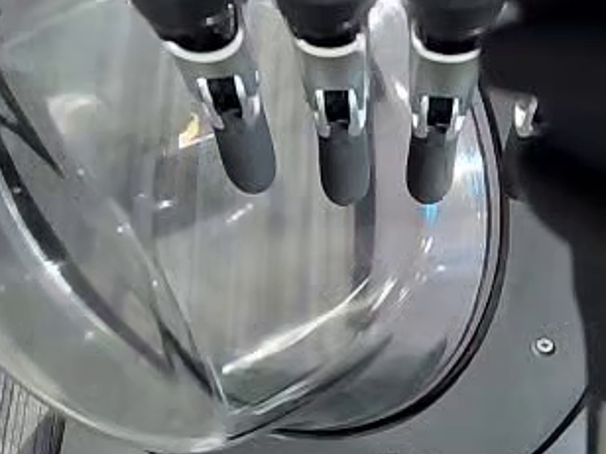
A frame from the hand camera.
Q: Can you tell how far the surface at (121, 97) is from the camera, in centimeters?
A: about 28.2 cm
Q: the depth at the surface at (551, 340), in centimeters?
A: about 27.2 cm
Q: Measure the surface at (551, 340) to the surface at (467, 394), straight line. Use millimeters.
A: about 60 mm
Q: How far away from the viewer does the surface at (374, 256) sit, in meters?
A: about 0.299 m
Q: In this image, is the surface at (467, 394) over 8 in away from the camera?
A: yes
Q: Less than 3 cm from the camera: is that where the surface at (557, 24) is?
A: no
